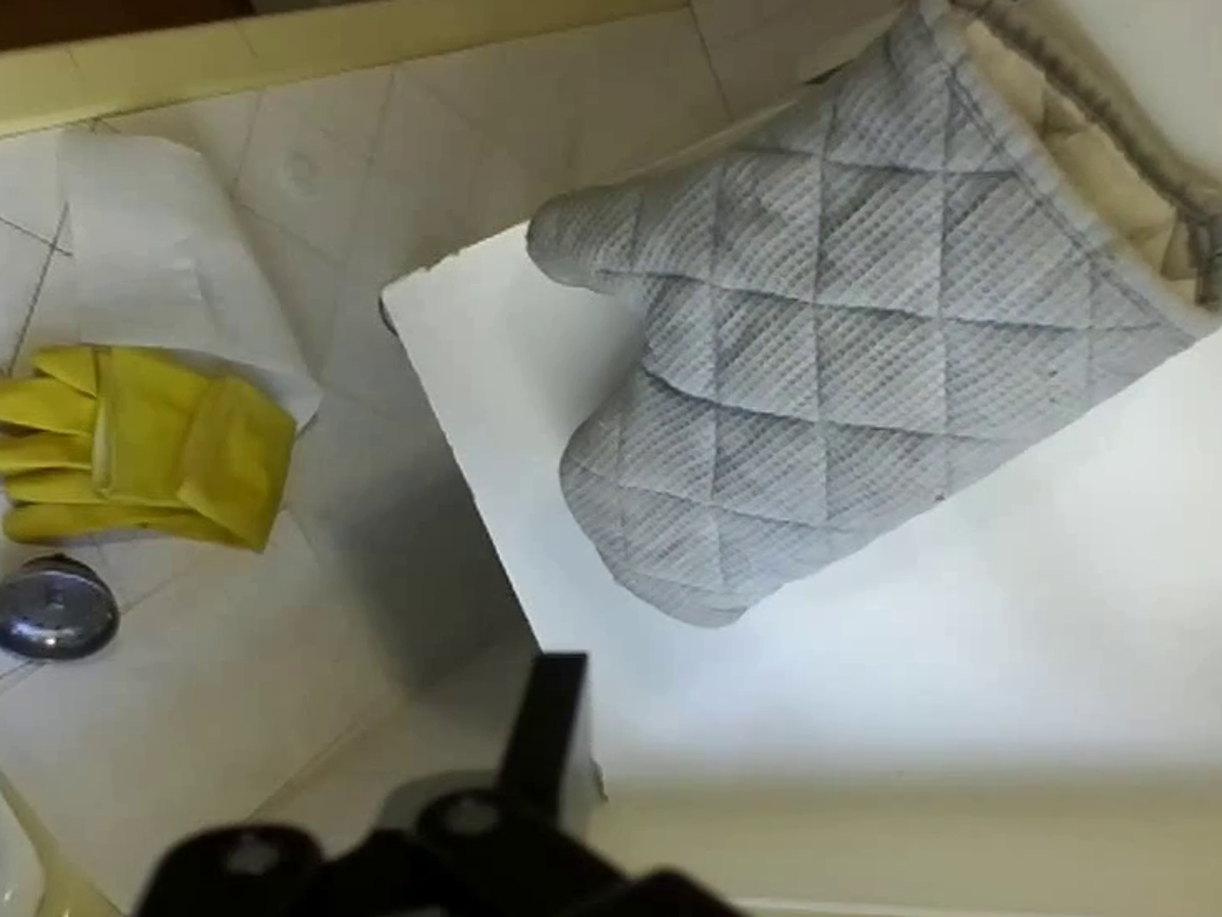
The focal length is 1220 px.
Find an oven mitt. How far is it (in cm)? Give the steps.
Location: (852, 329)
Edges: (736, 143), (942, 500)
Span in the image = √((942 - 736)² + (500 - 143)²) = 412 px
True span ≈ 15.4 cm
Depth = focal length × true span / span in the image = 1220 × 15.4 / 412 = 45.6 cm
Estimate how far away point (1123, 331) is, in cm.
38.8
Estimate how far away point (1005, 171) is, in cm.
37.6
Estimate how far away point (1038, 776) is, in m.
0.550
